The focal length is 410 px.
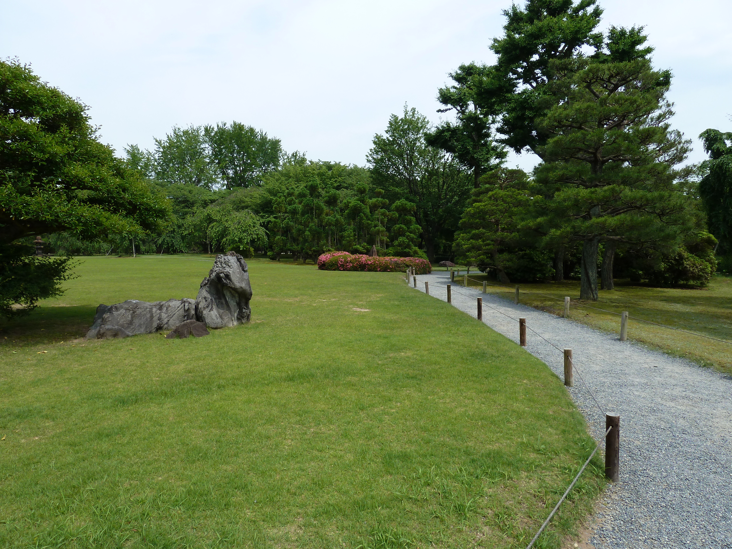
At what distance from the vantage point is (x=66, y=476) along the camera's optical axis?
368 cm

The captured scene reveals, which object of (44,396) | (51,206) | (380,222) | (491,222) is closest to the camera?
(44,396)

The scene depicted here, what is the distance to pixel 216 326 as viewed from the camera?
9.81 m

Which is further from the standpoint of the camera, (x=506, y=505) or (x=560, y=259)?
(x=560, y=259)

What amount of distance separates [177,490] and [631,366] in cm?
753

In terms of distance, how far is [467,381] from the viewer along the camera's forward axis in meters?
6.29

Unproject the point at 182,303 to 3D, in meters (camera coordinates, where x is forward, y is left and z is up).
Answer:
(10.10, 4.54, -0.72)

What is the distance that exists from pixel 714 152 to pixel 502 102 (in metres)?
10.0

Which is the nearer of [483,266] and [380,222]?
[483,266]

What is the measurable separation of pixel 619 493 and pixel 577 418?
146cm

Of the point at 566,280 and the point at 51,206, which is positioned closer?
the point at 51,206

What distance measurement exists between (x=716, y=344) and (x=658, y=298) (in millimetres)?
8542

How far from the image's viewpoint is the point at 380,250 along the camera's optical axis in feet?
108

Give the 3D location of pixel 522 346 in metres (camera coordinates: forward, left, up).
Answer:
(8.63, -3.31, -1.52)

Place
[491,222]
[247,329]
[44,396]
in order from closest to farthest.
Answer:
1. [44,396]
2. [247,329]
3. [491,222]

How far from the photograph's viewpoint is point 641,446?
14.7 ft

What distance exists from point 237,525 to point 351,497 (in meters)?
0.91

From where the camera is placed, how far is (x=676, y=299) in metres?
16.1

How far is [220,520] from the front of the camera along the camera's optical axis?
3137 mm

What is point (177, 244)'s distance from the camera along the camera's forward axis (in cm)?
5091

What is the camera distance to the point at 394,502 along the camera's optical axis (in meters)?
3.38

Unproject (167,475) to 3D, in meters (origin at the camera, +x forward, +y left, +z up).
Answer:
(3.74, 1.81, -1.83)

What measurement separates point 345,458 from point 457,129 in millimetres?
30090
